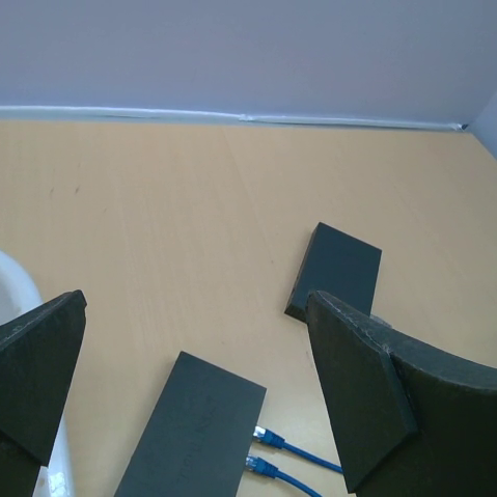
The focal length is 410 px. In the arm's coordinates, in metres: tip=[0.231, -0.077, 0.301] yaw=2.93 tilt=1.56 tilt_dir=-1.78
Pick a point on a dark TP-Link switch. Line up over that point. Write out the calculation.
Dark TP-Link switch: at (191, 452)
Going straight down, the gripper lands at: (149, 459)
Gap right in the image ≈ 0.038 m
Gap up in the image ≈ 0.008 m
Image right, in the arm's axes = (cos(yaw), sin(yaw)) = (cos(2.93), sin(2.93)) = (-0.978, 0.210)
Image up, in the arm's axes = (-sin(yaw), cos(yaw)) = (-0.210, -0.978)
Move = gap right × image right + gap up × image up = 0.038 × (-0.978, 0.210) + 0.008 × (-0.210, -0.978) = (-0.039, 0.000) m
New position = tip + move = (0.231, -0.077) + (-0.039, 0.000) = (0.192, -0.077) m
Distance to move = √((-0.039)² + 0.000²) = 0.039 m
Lined up to begin with (within 0.02 m)? 0.039 ≥ 0.02, so no
